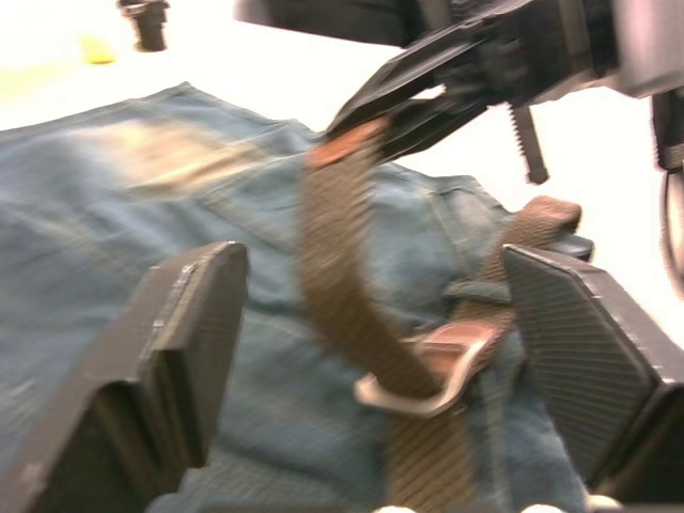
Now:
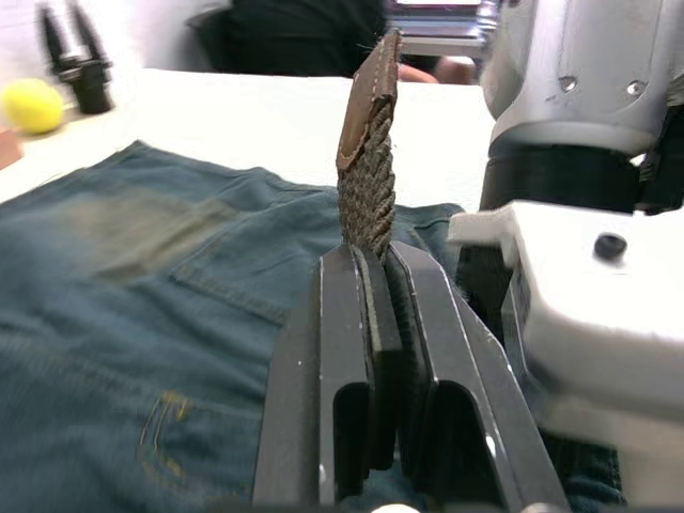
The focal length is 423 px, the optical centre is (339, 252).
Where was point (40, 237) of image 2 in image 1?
[88, 152]
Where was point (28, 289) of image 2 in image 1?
[73, 192]
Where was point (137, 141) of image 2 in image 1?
[185, 82]
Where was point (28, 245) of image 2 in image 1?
[77, 156]
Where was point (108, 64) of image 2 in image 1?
[167, 5]
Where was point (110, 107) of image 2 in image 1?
[163, 47]
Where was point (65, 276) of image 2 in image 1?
[107, 186]
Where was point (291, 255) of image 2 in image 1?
hidden
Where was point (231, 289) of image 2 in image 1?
[252, 219]
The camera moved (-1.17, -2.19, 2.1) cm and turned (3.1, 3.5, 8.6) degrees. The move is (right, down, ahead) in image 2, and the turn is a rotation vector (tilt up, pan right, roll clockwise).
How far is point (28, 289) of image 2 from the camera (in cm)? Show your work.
Same point in image 1: (73, 192)
Lens distortion: small
Without the rotation = (73, 192) rotated by (-3.1, -3.5, -8.6) degrees = (32, 257)
Disparity in y = 257 − 289 = -32 px
Pixels from centre = 257 − 252 = 5 px
Depth = (focal length × move down − pixels from centre × move ahead) / disparity = (423 × (-2.19) − 5 × 2.1) / (-32) = (-926.37 − 10.5) / (-32) = -936.87 / (-32) = 29.3 cm
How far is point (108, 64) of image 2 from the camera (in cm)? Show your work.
Same point in image 1: (167, 5)
Lens distortion: small
Without the rotation = (167, 5) rotated by (-3.1, -3.5, -8.6) degrees = (108, 58)
Disparity in y = 58 − 64 = -6 px, too small to triangulate
Depth by eye ≈ 61.6 cm
